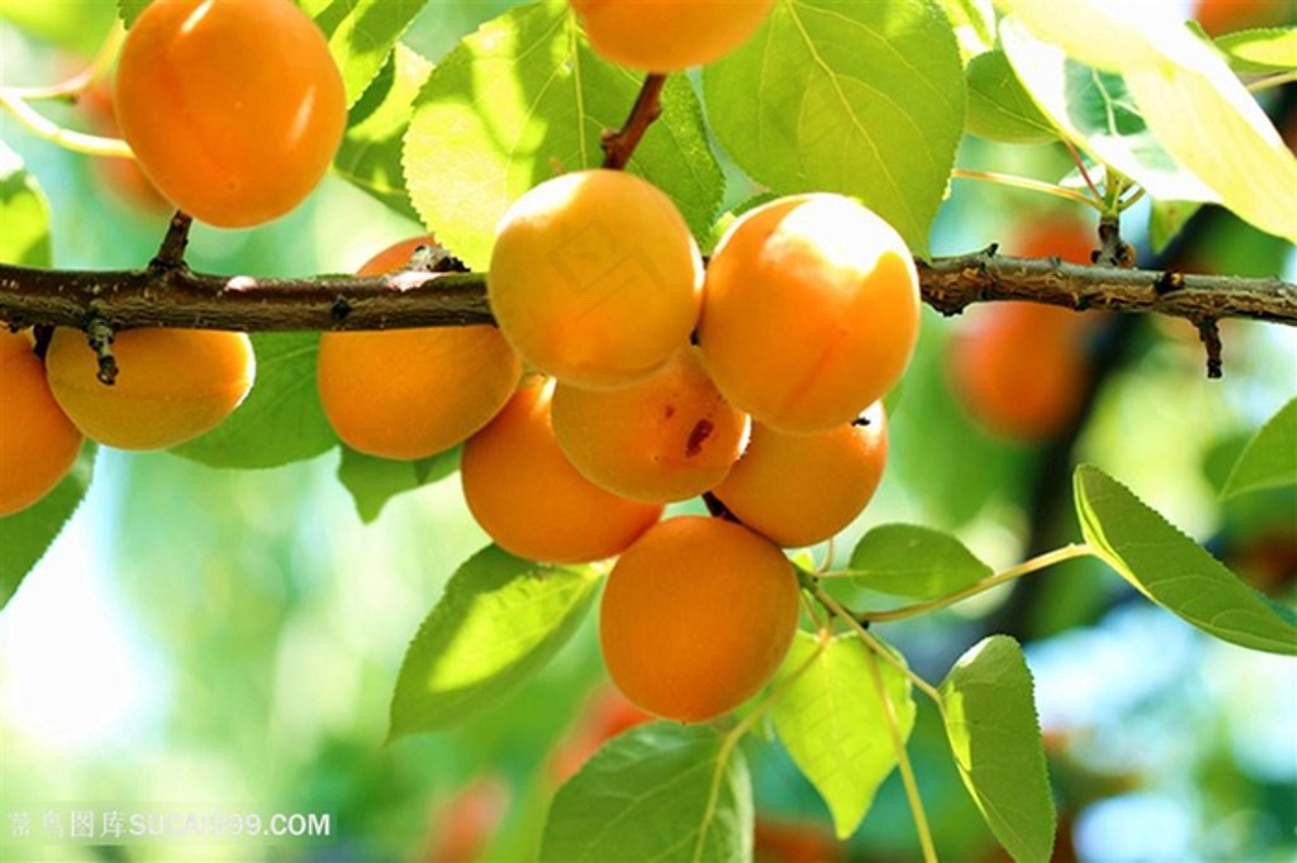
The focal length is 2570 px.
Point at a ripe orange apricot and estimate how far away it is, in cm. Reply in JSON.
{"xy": [808, 312], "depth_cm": 44.4}
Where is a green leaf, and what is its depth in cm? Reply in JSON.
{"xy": [486, 637], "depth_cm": 60.9}
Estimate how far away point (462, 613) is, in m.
0.607
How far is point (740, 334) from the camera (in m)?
0.448
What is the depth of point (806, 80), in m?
0.500
